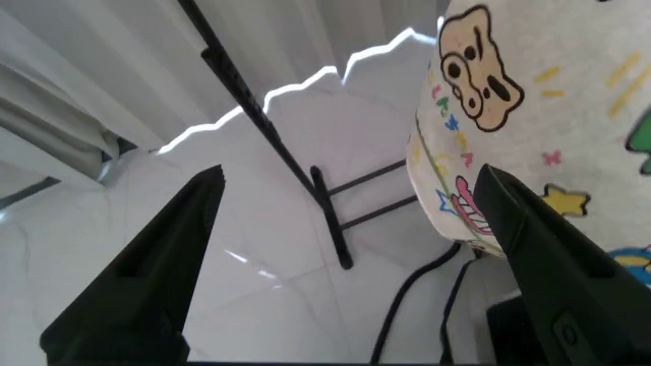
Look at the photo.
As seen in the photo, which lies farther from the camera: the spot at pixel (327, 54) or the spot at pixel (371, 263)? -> spot at pixel (327, 54)
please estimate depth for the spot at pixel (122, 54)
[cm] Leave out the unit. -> 116
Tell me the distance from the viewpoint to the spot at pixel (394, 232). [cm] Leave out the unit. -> 109
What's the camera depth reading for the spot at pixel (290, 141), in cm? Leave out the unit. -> 137
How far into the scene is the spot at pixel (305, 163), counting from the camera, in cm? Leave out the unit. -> 131
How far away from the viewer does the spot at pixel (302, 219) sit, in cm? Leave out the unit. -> 120
